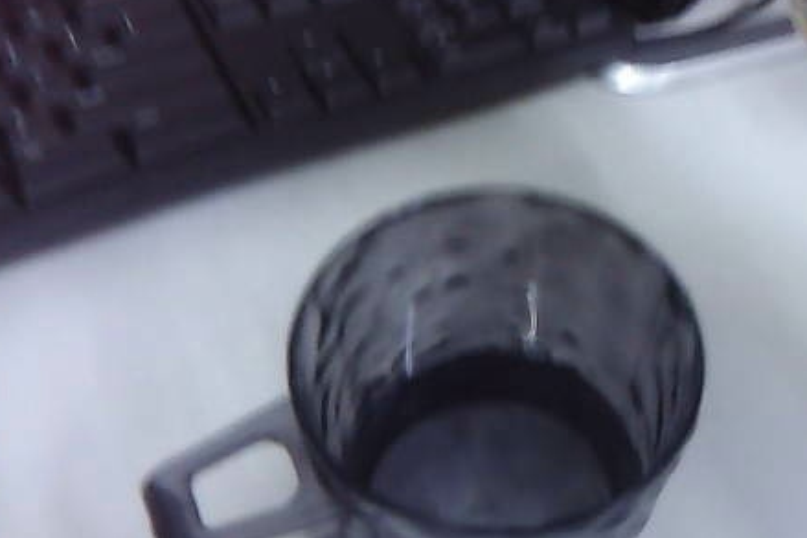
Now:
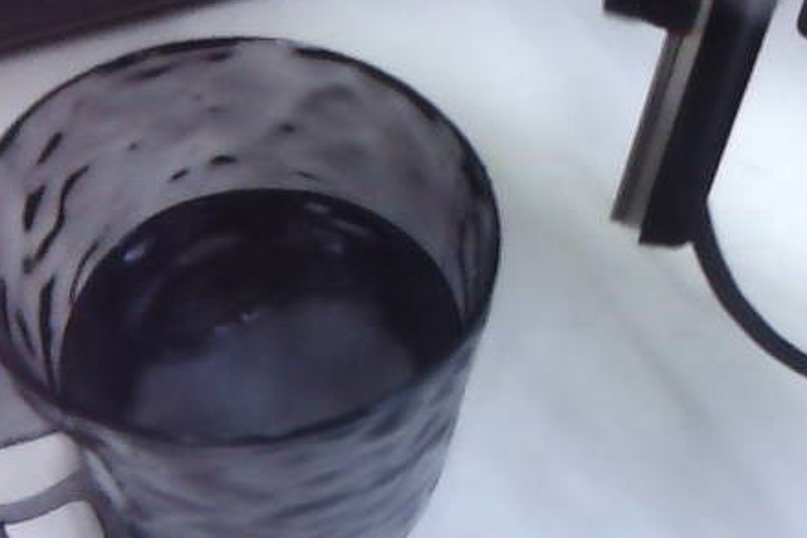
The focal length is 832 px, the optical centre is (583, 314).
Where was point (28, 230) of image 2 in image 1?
[324, 349]
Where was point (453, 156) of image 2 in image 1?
[656, 284]
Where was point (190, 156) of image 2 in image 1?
[434, 282]
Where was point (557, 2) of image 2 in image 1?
[714, 116]
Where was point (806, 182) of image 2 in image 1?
out of view
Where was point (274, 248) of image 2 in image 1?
[487, 353]
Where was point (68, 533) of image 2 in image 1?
out of view
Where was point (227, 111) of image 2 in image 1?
[467, 246]
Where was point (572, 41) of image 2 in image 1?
[728, 151]
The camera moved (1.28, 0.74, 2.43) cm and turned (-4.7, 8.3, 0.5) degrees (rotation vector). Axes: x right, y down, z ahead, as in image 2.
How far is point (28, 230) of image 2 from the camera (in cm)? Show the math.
Same point in image 1: (324, 349)
Lens distortion: small
Corrected for the turn = (324, 349) rotated by (4.7, -8.3, -0.5) degrees = (185, 284)
Parallax in x = 185 - 28 = 157 px
Pixels from centre = 185 - 583 = -398 px
Depth = (focal length × move right - pixels from centre × move ahead) / parallax = (832 × 1.28 - (-398) × 2.43) / 157 = (1064.96 - (-967.14)) / 157 = 2032.1 / 157 = 12.9 cm
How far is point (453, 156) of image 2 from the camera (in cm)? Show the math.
Same point in image 1: (656, 284)
Lens distortion: small
Corrected for the turn = (656, 284) rotated by (4.7, -8.3, -0.5) degrees = (535, 215)
Parallax in x = 535 - 453 = 82 px
Pixels from centre = 535 - 583 = -48 px
Depth = (focal length × move right - pixels from centre × move ahead) / parallax = (832 × 1.28 - (-48) × 2.43) / 82 = (1064.96 - (-116.64)) / 82 = 1181.6 / 82 = 14.4 cm
